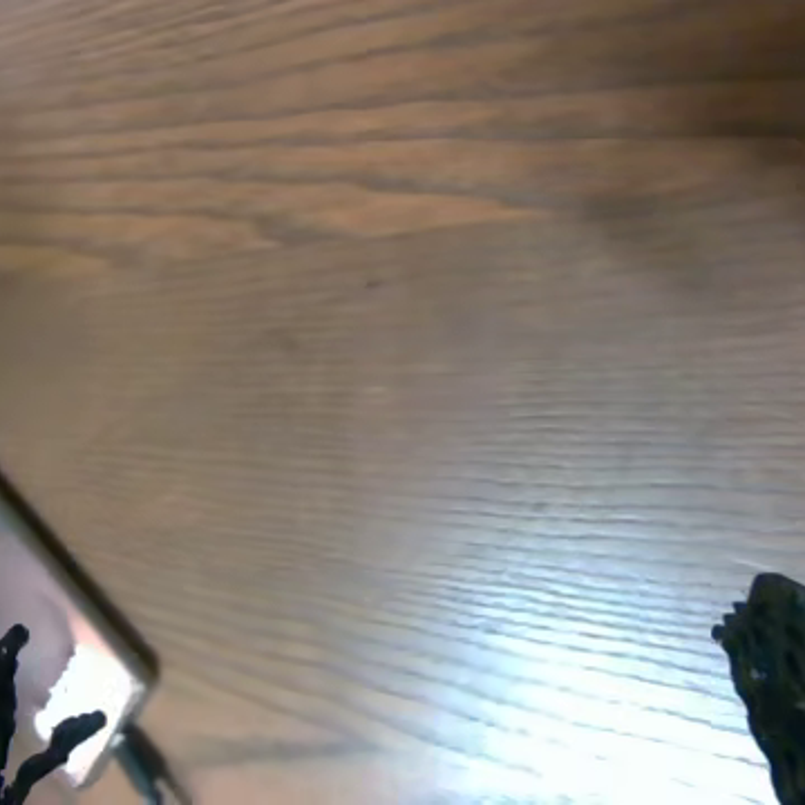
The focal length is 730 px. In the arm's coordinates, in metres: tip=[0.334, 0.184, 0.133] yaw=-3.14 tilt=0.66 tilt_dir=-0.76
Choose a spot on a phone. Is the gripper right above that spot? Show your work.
Phone: at (7, 569)
Going straight down, the gripper lands at: (580, 521)
Error right in the picture ≈ -0.260 m
Error up in the picture ≈ -0.043 m
Picture right, in the arm's axes = (cos(yaw), sin(yaw)) = (cos(-3.14), sin(-3.14)) = (-1.000, -0.002)
Picture up, in the arm's axes = (-sin(yaw), cos(yaw)) = (0.002, -1.000)
Move = error right × picture right + error up × picture up = -0.260 × (-1.000, -0.002) + (-0.043) × (0.002, -1.000) = (0.260, 0.044) m
New position = tip + move = (0.334, 0.184) + (0.260, 0.044) = (0.594, 0.228) m
Length of the move = √(0.260² + 0.044²) = 0.264 m
Lined up (within 0.02 m)? 0.264 ≥ 0.02, so no
